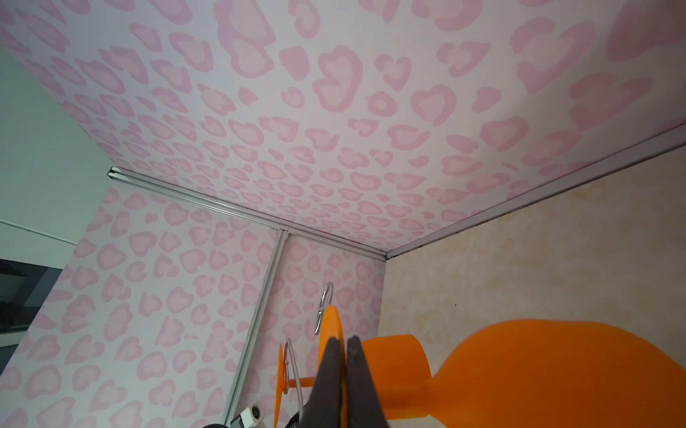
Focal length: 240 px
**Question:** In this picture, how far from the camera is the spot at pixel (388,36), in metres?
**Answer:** 0.27 metres.

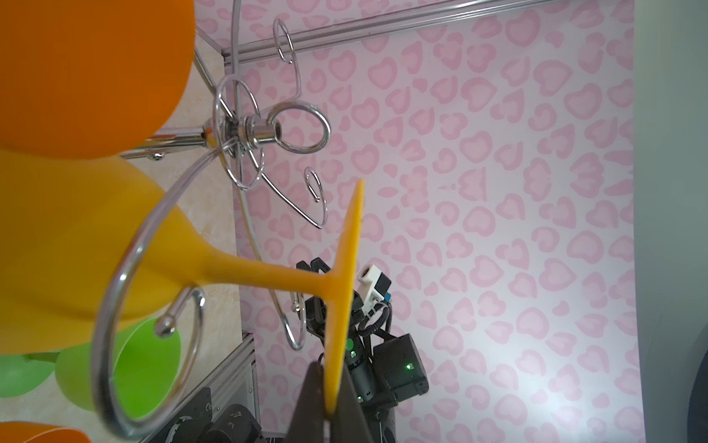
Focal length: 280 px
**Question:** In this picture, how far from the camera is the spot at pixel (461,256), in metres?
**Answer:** 0.74 metres.

